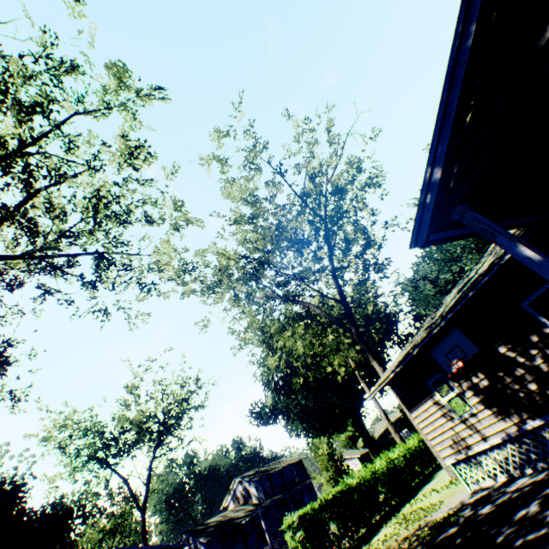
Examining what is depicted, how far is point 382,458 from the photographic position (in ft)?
61.3

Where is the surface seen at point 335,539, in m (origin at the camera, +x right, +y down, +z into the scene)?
(3.16, 13.66, 14.16)

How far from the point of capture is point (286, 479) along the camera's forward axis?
44625 millimetres

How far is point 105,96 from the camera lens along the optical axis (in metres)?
13.4

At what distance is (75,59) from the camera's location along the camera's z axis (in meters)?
11.6

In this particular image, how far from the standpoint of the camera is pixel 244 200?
19859 millimetres

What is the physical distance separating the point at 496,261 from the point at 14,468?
54958 millimetres

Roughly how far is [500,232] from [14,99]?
51.4 ft

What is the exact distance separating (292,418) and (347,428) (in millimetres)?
25130

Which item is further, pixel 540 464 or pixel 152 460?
pixel 152 460

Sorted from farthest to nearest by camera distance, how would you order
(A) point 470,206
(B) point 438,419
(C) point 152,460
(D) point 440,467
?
1. (C) point 152,460
2. (D) point 440,467
3. (B) point 438,419
4. (A) point 470,206

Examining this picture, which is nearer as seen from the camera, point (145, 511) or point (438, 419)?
point (438, 419)

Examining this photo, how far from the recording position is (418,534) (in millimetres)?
9164

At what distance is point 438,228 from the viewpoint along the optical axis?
4.76 m

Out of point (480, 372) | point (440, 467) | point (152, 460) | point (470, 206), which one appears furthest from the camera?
point (152, 460)

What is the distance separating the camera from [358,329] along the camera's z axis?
745 inches

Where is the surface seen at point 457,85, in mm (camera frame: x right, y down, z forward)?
(2460, -2541, 3688)

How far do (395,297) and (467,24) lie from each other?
31.5 m

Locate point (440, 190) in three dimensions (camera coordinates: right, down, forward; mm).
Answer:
(2556, -1288, 4227)

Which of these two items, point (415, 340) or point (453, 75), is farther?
point (415, 340)

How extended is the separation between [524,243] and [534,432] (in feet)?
27.1

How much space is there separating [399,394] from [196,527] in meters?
41.3

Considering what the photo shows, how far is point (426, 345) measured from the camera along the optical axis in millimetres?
10828
